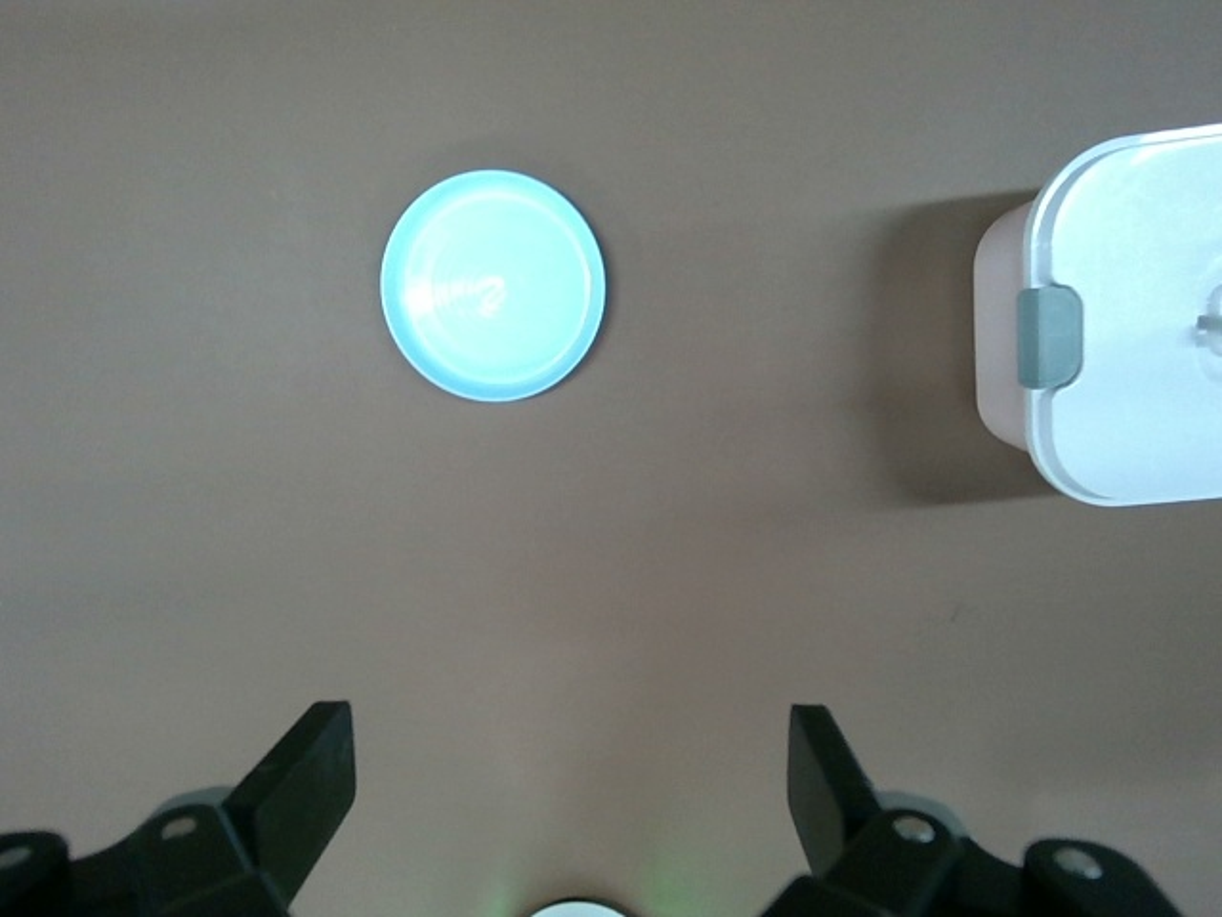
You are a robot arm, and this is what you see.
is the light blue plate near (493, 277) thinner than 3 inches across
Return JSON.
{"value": false}
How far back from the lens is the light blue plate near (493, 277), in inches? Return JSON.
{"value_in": 24.2}
